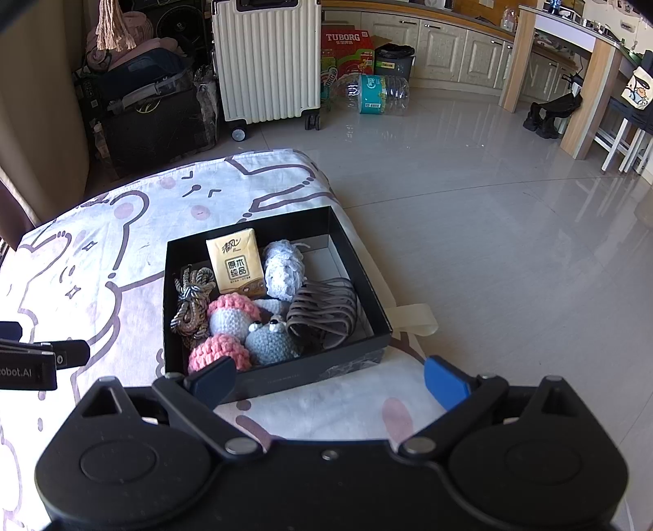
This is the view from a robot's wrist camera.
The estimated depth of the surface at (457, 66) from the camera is 1382 millimetres.
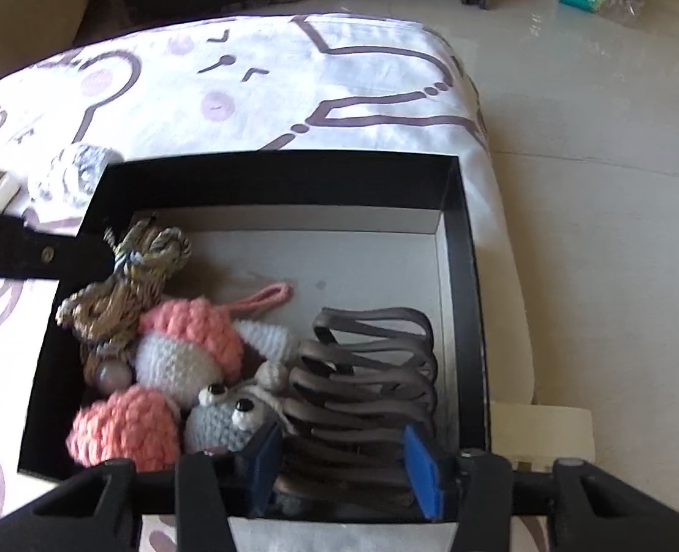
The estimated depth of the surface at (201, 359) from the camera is 194 millimetres.
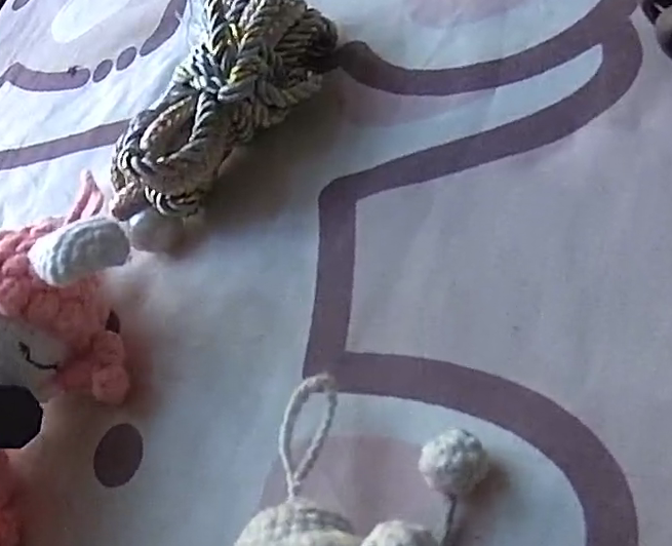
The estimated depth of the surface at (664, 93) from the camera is 199 millimetres.
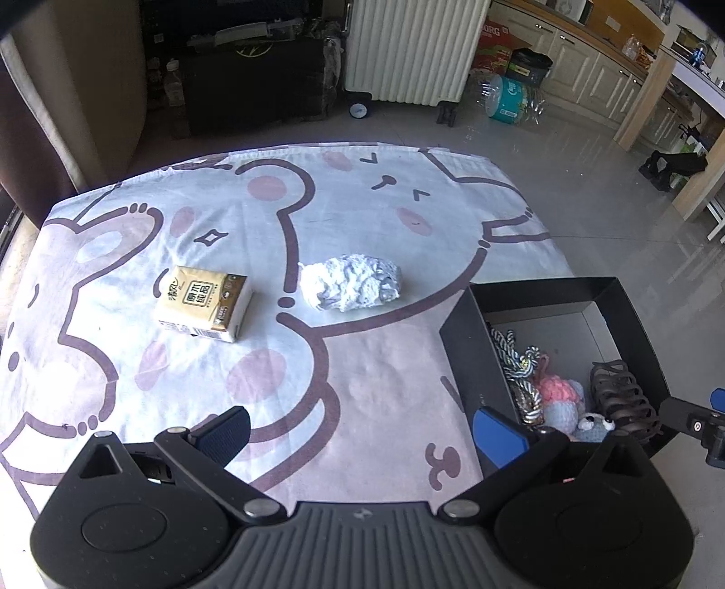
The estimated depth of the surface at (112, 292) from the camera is 273 millimetres.
